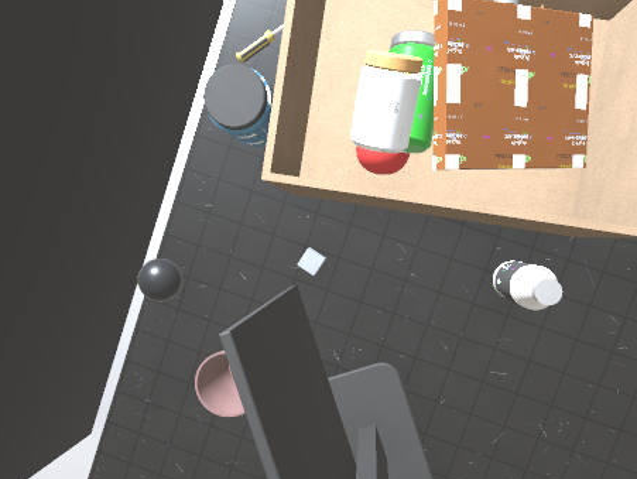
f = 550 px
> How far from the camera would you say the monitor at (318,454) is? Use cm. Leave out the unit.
48.4
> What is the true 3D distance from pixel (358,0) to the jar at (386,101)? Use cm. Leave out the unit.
28.3
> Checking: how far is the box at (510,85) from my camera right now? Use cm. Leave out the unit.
57.4
